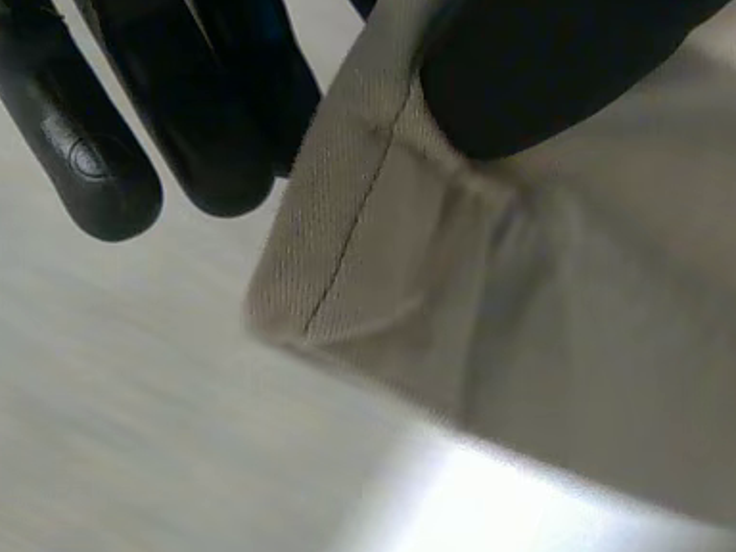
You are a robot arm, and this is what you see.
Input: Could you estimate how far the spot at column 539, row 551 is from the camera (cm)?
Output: 43.7 centimetres
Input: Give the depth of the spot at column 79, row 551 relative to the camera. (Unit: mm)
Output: 561 millimetres
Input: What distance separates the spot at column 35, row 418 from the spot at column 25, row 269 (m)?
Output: 0.112 metres
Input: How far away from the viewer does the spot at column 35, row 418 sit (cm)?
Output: 55.1 centimetres
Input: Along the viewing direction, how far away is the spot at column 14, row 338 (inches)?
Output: 21.5 inches
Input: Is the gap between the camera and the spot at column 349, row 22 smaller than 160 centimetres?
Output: Yes
